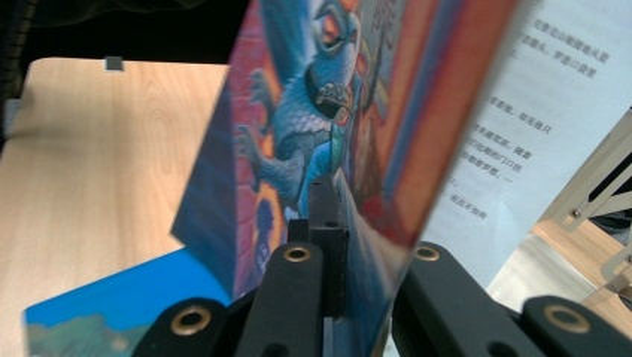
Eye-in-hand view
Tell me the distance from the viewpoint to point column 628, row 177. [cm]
29.6 centimeters
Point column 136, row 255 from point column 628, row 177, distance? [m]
0.425 meters
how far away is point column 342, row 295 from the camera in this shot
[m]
0.087 meters
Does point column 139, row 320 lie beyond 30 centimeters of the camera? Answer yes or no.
No
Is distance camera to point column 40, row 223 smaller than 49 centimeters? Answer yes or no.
Yes
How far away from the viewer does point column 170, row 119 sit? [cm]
37.6 centimeters
